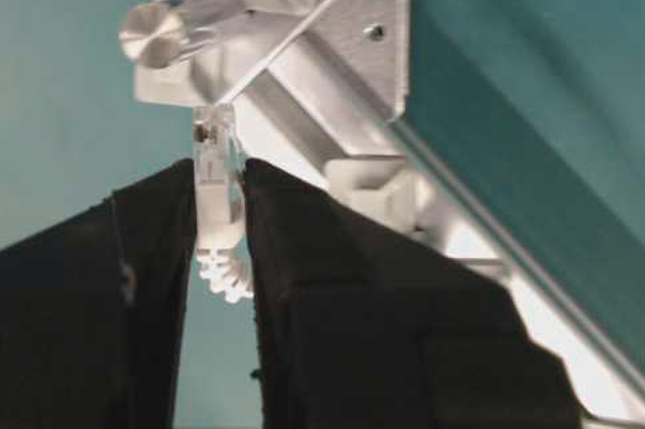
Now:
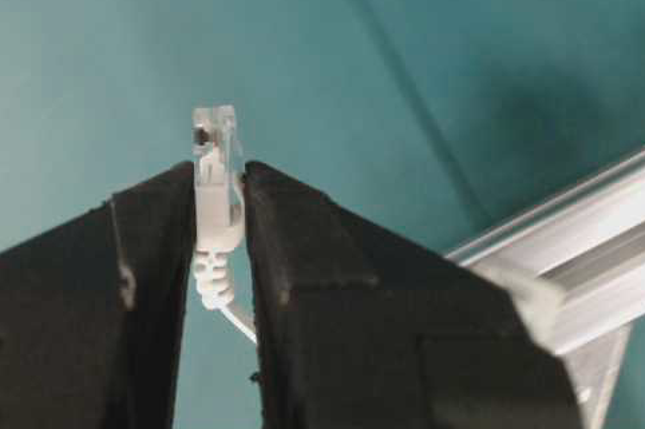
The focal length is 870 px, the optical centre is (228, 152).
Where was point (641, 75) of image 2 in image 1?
out of view
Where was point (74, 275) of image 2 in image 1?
on the gripper
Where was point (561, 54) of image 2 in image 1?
out of view
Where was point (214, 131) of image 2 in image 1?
moved
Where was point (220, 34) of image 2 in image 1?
out of view
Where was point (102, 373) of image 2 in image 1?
on the gripper
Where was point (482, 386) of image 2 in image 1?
on the gripper
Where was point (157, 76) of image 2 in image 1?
out of view
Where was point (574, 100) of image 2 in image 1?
out of view
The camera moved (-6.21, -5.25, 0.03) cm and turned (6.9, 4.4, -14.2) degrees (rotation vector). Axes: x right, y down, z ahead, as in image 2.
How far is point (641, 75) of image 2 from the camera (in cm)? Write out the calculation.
In image 1: out of view, so can't triangulate
Depth: about 22.3 cm
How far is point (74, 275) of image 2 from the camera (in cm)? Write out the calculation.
In image 1: it moves with the camera, so can't triangulate
Depth: about 8.9 cm
